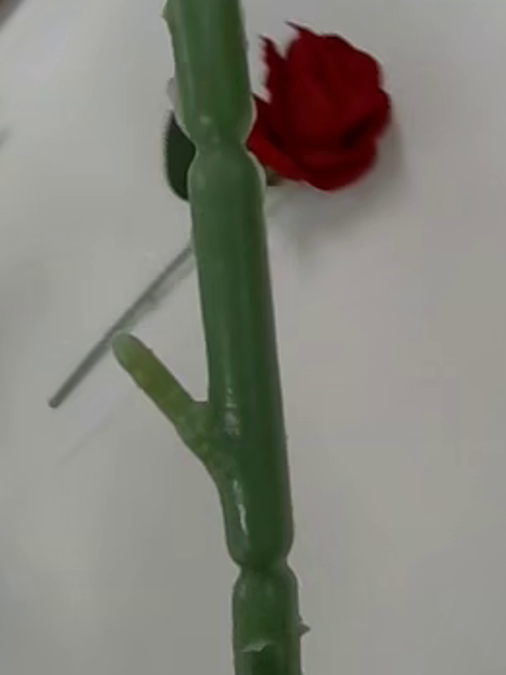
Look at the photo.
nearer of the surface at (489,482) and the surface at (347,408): the surface at (489,482)
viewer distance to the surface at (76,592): 18.9 inches
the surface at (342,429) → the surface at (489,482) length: 3.3 inches
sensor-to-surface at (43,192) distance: 24.9 inches
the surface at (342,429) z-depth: 15.8 inches
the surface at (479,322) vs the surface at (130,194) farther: the surface at (130,194)
